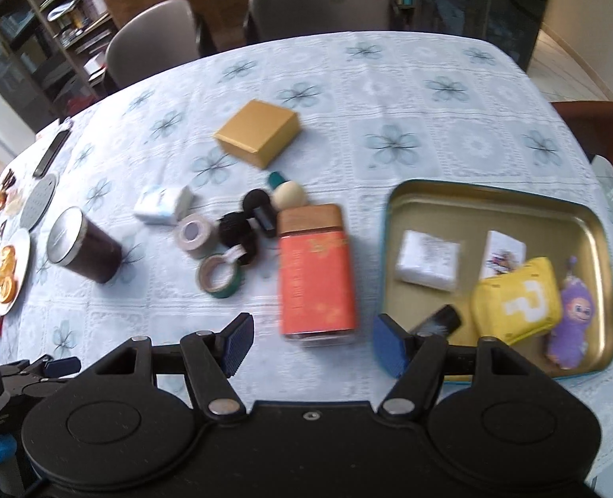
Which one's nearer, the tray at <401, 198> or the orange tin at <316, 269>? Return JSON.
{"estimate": "orange tin"}
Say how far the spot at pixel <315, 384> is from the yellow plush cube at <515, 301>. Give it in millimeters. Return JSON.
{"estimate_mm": 199}
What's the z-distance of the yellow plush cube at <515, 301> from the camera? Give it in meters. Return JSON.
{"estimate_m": 0.199}
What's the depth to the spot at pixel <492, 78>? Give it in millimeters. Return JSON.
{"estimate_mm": 407}
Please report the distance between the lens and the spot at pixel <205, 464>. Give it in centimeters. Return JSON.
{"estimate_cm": 4.0}
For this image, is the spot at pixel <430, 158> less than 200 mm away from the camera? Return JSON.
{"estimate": false}
